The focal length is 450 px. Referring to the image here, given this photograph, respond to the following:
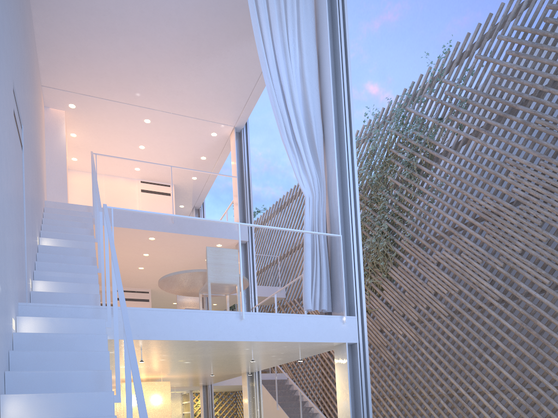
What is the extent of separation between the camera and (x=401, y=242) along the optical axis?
5.01 meters

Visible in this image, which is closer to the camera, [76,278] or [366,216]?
[76,278]

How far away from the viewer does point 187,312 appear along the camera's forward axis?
2343mm

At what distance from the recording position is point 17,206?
234cm

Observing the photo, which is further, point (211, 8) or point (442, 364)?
point (442, 364)

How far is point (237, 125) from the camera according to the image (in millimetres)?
5207

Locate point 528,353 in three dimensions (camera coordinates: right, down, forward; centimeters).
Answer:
(199, 108, 343)

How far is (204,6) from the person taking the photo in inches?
157

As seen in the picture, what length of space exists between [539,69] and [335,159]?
213cm

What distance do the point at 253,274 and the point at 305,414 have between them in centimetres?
216

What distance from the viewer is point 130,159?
4580mm

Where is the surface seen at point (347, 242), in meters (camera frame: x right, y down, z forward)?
(0.43, 0.20, 2.98)

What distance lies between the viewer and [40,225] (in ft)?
11.7

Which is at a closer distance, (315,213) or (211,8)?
(315,213)

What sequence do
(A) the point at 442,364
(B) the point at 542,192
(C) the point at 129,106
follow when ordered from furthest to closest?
(A) the point at 442,364, (C) the point at 129,106, (B) the point at 542,192

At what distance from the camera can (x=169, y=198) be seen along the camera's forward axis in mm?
6083

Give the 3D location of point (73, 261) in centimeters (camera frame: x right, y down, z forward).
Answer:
(-139, 33, 313)

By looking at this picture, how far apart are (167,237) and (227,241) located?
58 cm

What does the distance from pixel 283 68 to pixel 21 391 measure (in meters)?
2.50

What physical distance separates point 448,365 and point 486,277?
0.85 metres

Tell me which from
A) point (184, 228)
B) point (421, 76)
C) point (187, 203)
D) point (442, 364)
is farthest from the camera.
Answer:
point (187, 203)

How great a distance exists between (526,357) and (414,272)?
1.60 metres

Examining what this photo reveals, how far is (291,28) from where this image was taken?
354cm
